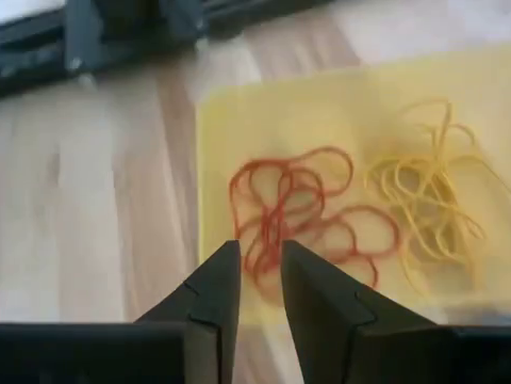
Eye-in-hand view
How far is the translucent yellow plastic bin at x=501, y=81 displaced sideways from the gripper fingers? Reply in plain English.
Answer: The side-to-side move that centers the gripper on the translucent yellow plastic bin is 18.5 cm right.
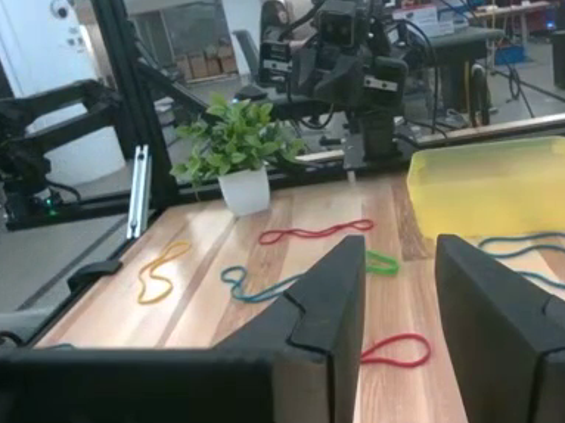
How far is the translucent yellow plastic bin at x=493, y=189 displaced sideways from the gripper fingers? Reply in plain English.
Answer: The side-to-side move that centers the gripper on the translucent yellow plastic bin is 13.1 cm right.
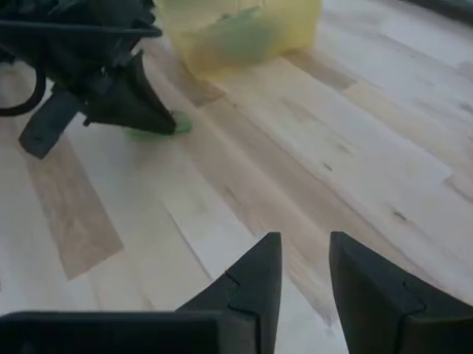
How far is the translucent yellow plastic bin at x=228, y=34 displaced sideways from the gripper fingers? Reply in plain English.
Answer: The side-to-side move that centers the gripper on the translucent yellow plastic bin is 6.3 cm left.
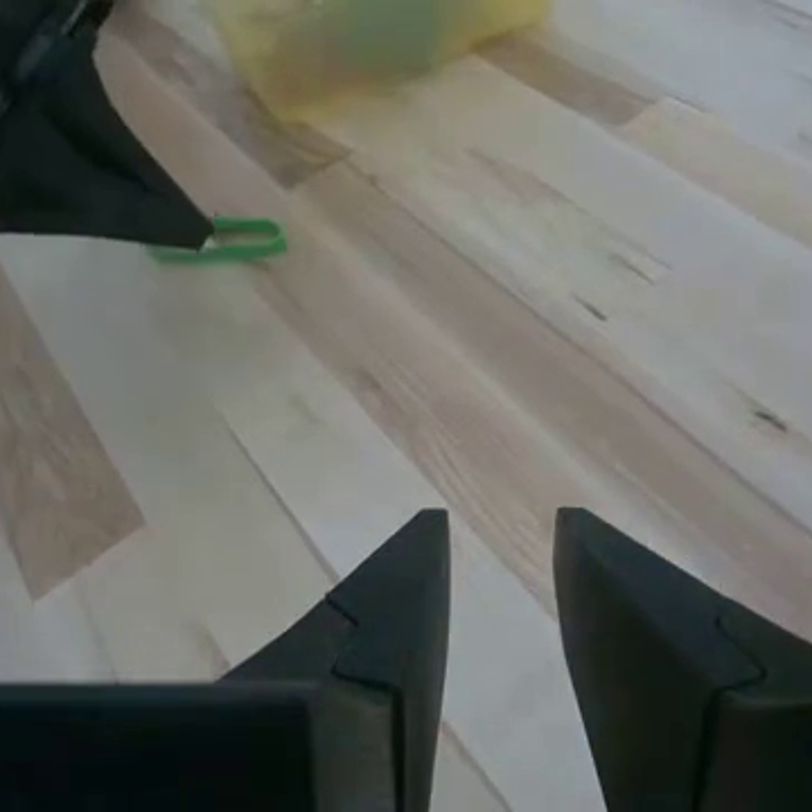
How far is the translucent yellow plastic bin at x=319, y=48 displaced sideways from the gripper fingers? Reply in plain English.
Answer: The side-to-side move that centers the gripper on the translucent yellow plastic bin is 6.8 cm left.
